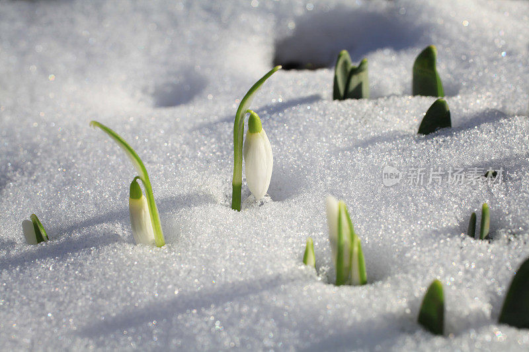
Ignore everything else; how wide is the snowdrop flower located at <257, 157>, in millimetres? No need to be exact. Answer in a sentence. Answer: That'd be about 10 millimetres.
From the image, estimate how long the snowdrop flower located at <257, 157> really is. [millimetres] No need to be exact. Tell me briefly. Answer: around 30 millimetres
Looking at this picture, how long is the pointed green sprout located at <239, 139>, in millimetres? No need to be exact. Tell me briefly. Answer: 50 millimetres end to end.
